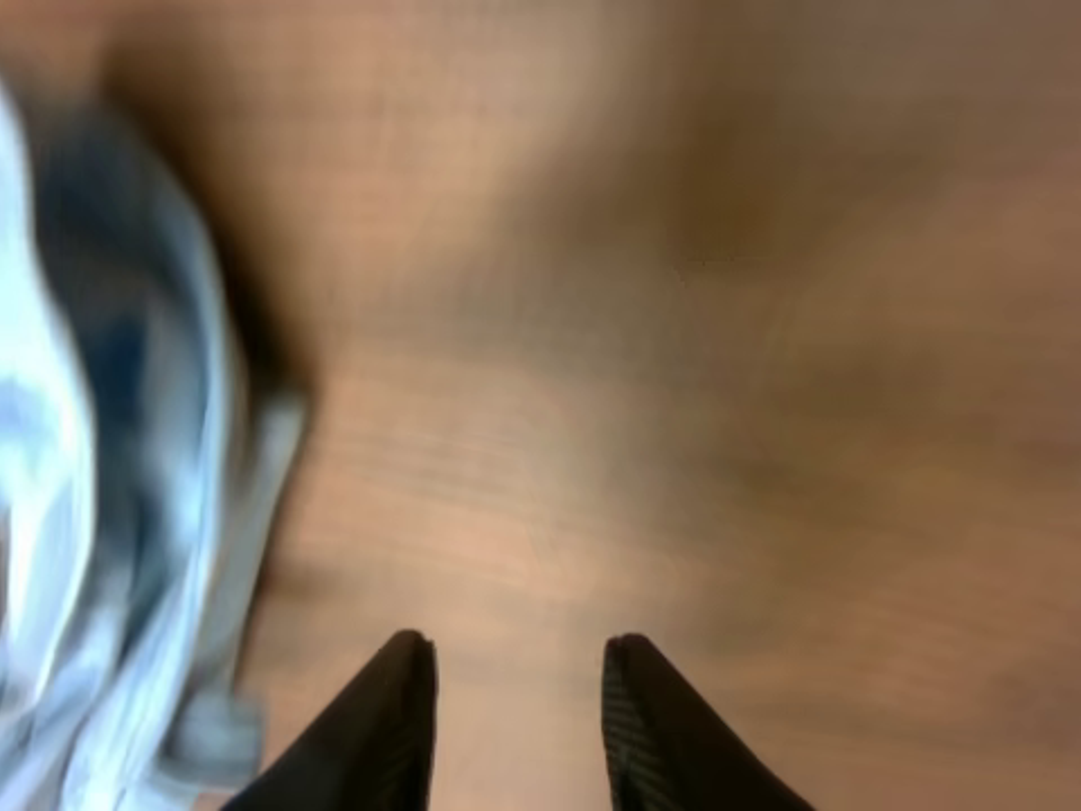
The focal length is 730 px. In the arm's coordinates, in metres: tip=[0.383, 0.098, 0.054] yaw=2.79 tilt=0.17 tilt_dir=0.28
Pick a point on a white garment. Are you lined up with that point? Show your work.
White garment: at (23, 386)
Going straight down, the gripper lands at: (557, 430)
Offset right in the picture ≈ -0.102 m
Offset up in the picture ≈ 0.009 m
Picture right, in the arm's axes = (cos(yaw), sin(yaw)) = (cos(2.79), sin(2.79)) = (-0.939, 0.344)
Picture up, in the arm's axes = (-sin(yaw), cos(yaw)) = (-0.344, -0.939)
Move = offset right × picture right + offset up × picture up = -0.102 × (-0.939, 0.344) + 0.009 × (-0.344, -0.939) = (0.093, -0.044) m
Target = tip + move = (0.383, 0.098) + (0.093, -0.044) = (0.476, 0.054) m
Distance to move = √(0.093² + (-0.044)²) = 0.103 m
Lined up (within 0.02 m)? 0.103 ≥ 0.02, so no
